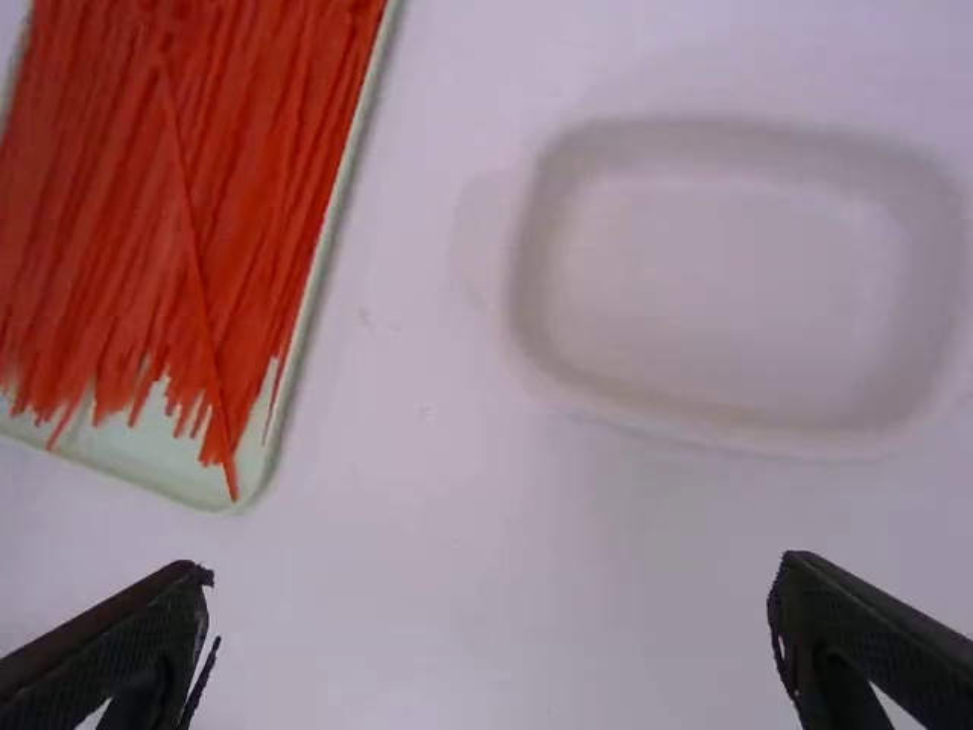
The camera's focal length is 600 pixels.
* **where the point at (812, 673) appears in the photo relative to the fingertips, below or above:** below
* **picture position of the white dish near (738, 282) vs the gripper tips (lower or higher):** higher
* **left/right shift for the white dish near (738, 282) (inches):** 5 to the right
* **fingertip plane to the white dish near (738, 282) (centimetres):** 20
